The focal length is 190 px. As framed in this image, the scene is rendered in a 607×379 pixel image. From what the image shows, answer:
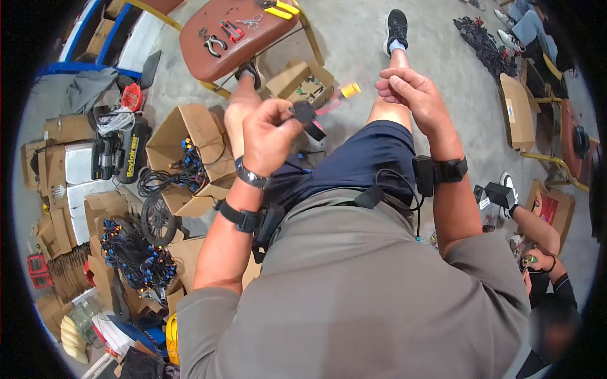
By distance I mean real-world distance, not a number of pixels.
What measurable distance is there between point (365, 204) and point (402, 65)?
600 millimetres

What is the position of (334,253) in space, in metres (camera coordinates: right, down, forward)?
(0.030, 0.070, 0.214)

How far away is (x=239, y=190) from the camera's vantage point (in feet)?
0.906

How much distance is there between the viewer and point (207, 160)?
64.5 centimetres

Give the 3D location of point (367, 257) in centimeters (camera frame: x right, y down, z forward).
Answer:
(6.2, 6.8, 19.2)

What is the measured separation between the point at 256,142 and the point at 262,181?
0.186 feet

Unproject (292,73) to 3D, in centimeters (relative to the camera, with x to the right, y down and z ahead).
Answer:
(-6.5, -49.9, 70.4)

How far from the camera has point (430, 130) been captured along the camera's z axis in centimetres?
25.1

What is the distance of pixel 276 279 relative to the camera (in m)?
0.208

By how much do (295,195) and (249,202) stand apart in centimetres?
16.5

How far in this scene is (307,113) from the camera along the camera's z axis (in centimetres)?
24.4

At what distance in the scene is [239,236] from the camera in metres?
0.286

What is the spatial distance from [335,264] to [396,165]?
301 millimetres

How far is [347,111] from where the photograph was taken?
2.653ft

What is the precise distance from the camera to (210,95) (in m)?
0.912

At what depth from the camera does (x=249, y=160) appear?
265 millimetres
